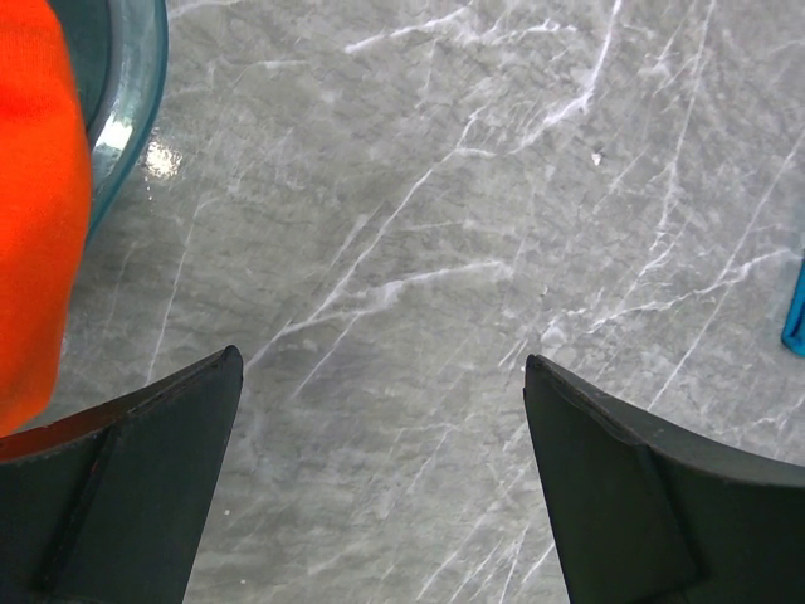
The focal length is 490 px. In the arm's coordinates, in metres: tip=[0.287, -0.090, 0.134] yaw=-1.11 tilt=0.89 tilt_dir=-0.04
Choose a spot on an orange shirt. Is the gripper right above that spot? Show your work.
Orange shirt: at (45, 194)
Spot straight below the gripper: (269, 312)
Gap right in the picture ≈ -0.083 m
Gap up in the picture ≈ 0.047 m
Picture right, in the arm's axes = (cos(yaw), sin(yaw)) = (cos(-1.11), sin(-1.11)) = (0.445, -0.896)
Picture up, in the arm's axes = (-sin(yaw), cos(yaw)) = (0.896, 0.445)
Move = gap right × picture right + gap up × picture up = -0.083 × (0.445, -0.896) + 0.047 × (0.896, 0.445) = (0.005, 0.095) m
Target = tip + move = (0.287, -0.090) + (0.005, 0.095) = (0.292, 0.005) m
Distance to move = √(0.005² + 0.095²) = 0.095 m
Lined up (within 0.02 m)? 0.095 ≥ 0.02, so no
